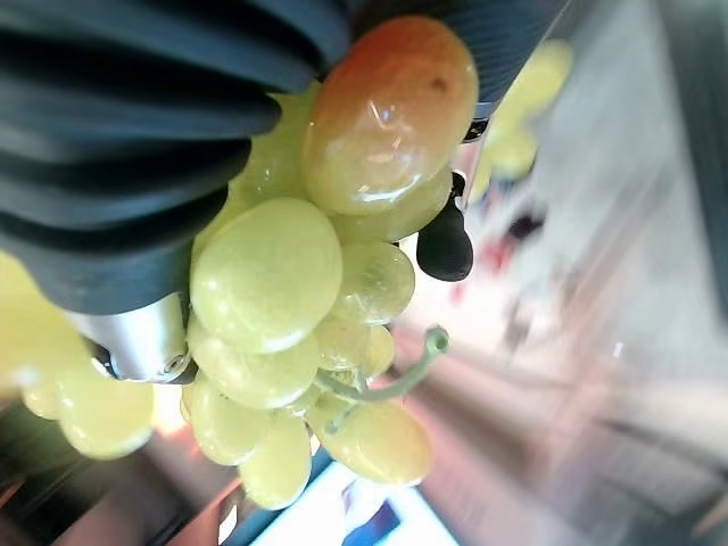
Q: From this vantage point, how far off is the spot at (x=57, y=264), in cm?
A: 5.0cm
Q: From this vantage point, how far off is the spot at (x=254, y=147), in cm?
A: 8.0cm
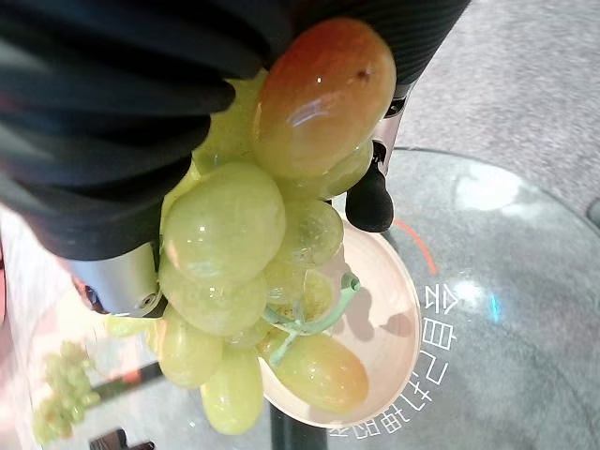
Q: From this vantage point, how far off is the spot at (x=531, y=169), in cm?
A: 54.9cm
Q: From this vantage point, how far off is the spot at (x=192, y=357), in cm?
A: 10.7cm
